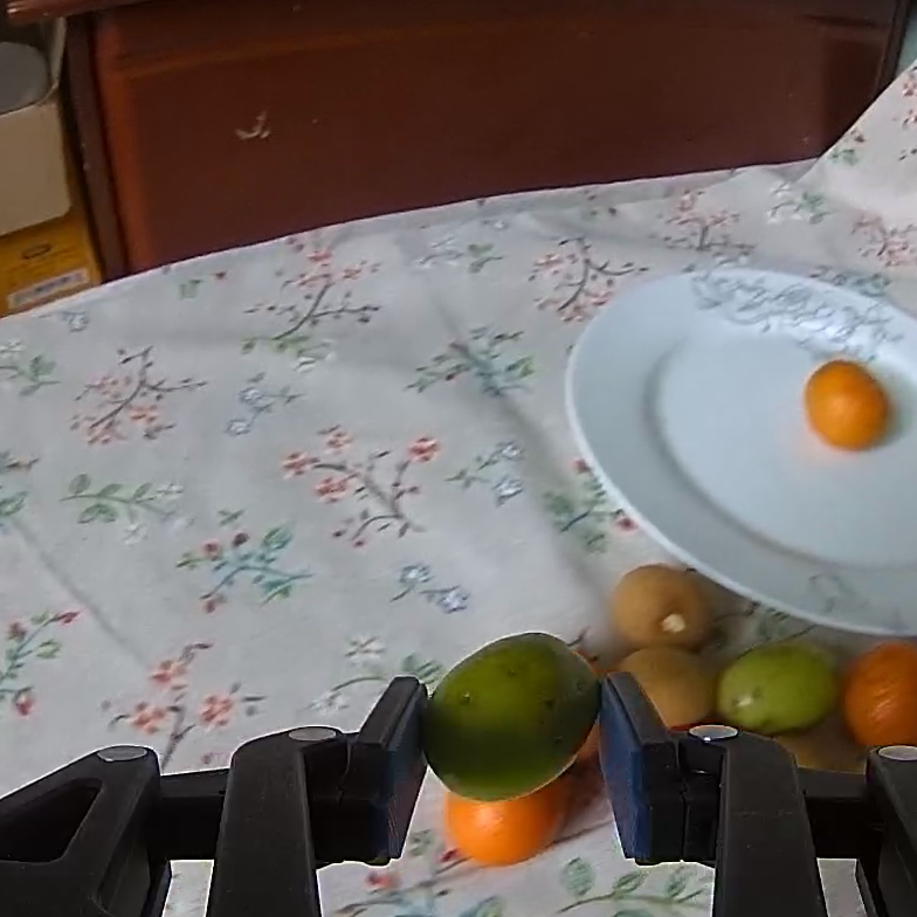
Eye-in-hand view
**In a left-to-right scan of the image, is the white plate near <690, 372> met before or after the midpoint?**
after

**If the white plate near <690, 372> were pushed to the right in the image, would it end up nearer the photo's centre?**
no

